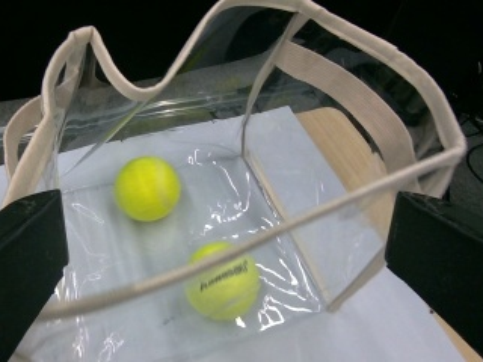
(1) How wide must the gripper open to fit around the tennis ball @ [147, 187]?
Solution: 6.8 cm.
